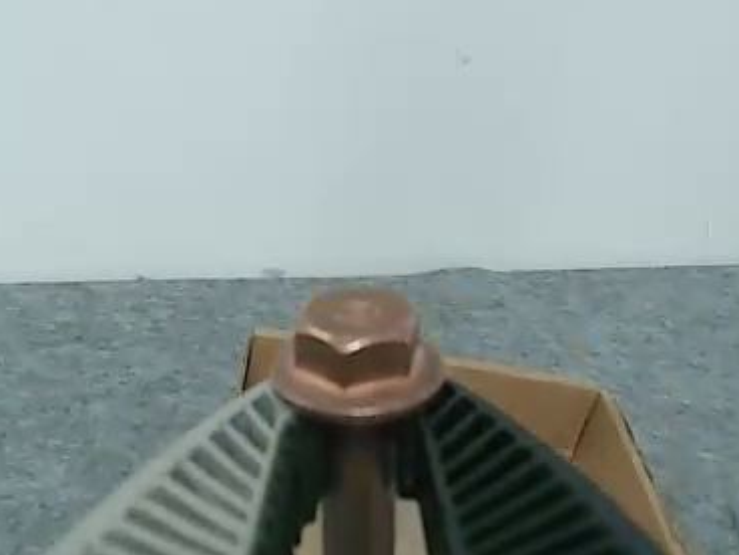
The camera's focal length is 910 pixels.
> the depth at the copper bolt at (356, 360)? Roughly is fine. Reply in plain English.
4 inches, roughly.
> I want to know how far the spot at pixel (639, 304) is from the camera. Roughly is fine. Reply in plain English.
Close to 26 inches.
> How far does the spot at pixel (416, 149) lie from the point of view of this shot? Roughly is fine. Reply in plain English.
The depth is 25 inches.
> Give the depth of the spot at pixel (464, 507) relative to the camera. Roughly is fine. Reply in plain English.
It's 4 inches away.
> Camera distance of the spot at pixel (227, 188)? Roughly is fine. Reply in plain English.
Approximately 24 inches.
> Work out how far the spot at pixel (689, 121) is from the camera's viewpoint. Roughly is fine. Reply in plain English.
28 inches or so.
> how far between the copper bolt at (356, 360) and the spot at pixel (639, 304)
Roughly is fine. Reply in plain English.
~23 inches
